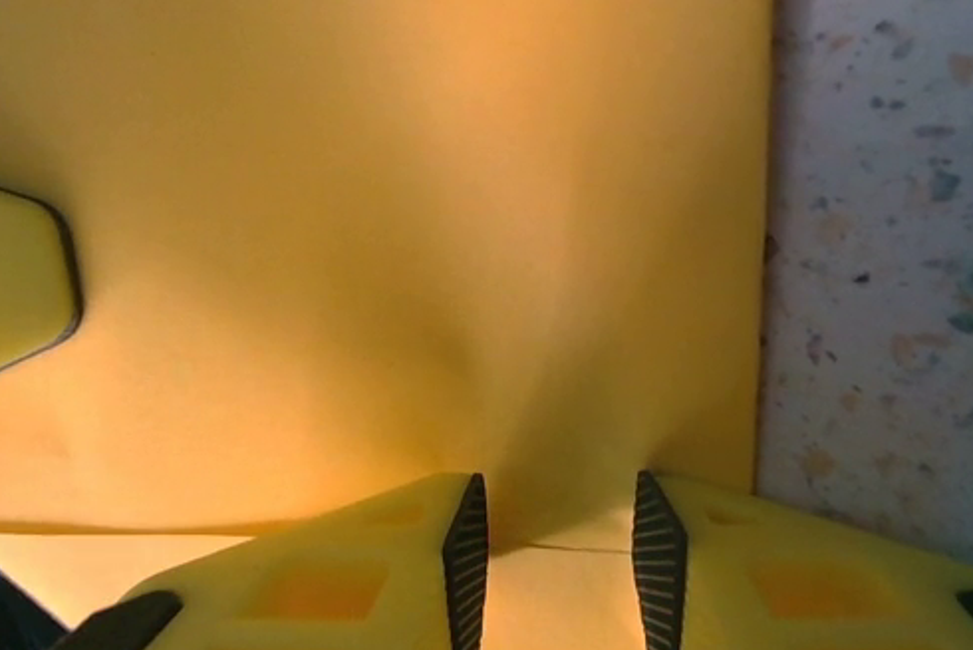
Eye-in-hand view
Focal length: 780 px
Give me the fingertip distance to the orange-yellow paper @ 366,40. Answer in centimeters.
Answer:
about 5.9 centimeters
